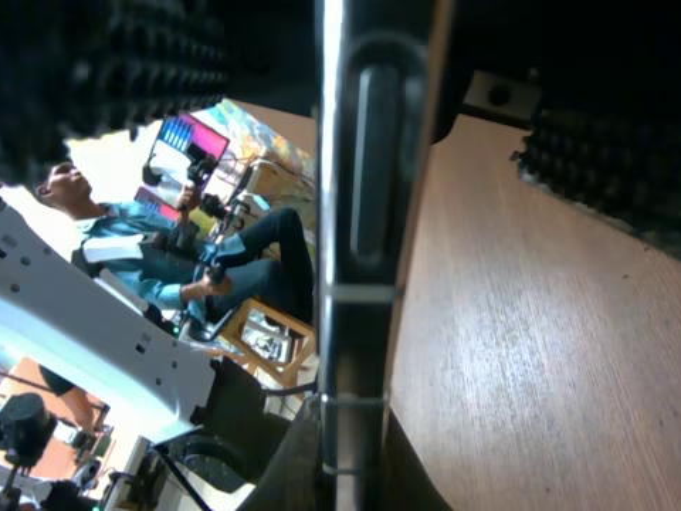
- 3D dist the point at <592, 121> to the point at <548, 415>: 10in.
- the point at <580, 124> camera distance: 4in.
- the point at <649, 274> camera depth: 10in.
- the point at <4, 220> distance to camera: 12in.
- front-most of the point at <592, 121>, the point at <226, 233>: The point at <592, 121>.
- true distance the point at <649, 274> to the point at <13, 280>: 15in.
